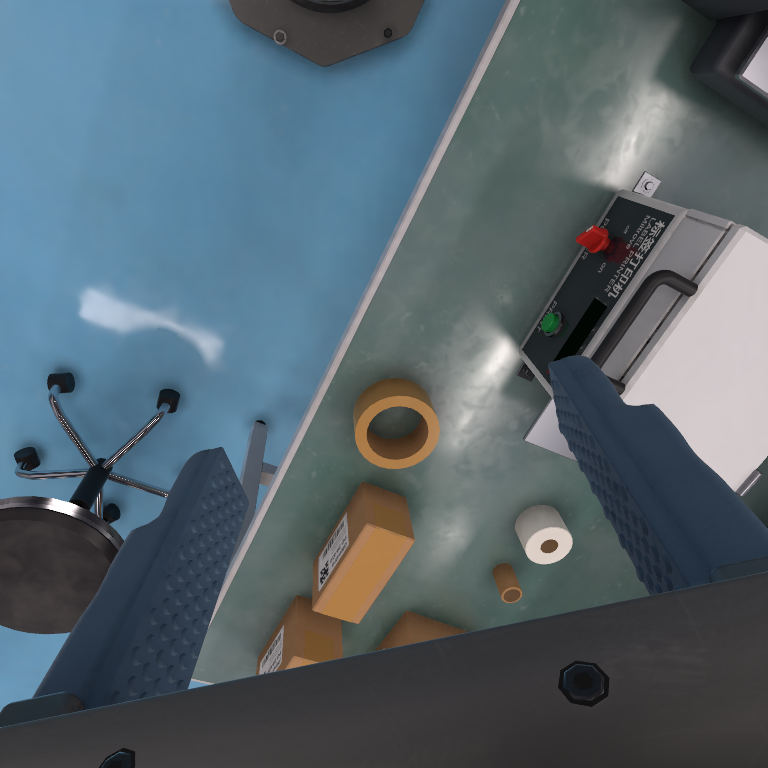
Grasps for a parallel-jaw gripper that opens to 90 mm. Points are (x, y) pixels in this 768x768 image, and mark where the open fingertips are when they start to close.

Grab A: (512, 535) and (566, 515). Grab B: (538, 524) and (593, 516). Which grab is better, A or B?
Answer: A

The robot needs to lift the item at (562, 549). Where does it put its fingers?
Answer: [[513, 543], [570, 518]]

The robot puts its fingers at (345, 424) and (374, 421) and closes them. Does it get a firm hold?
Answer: Yes

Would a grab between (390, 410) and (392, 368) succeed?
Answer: Yes

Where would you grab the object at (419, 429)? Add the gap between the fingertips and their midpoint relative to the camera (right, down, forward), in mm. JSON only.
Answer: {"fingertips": [[342, 431], [384, 429]], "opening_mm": 54, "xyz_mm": [-26, 59, 732]}

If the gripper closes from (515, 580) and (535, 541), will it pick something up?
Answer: No

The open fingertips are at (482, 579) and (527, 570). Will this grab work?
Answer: Yes

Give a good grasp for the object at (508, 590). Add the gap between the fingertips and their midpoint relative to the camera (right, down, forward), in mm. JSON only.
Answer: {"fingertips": [[489, 584], [522, 573]], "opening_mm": 52, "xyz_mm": [183, 294, 870]}

